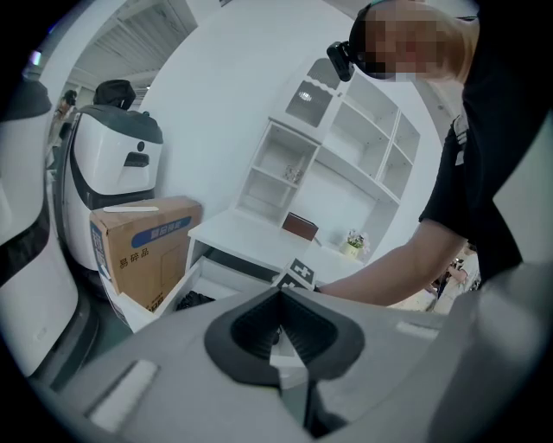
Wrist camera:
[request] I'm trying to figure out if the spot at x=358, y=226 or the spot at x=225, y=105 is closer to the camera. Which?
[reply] The closer one is the spot at x=225, y=105.
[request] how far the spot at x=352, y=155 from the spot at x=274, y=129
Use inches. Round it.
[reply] Best guess: 23 inches.
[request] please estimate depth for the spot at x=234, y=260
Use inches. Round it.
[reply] About 23 inches.
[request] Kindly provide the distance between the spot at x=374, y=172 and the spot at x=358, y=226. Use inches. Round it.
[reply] It comes to 18 inches.
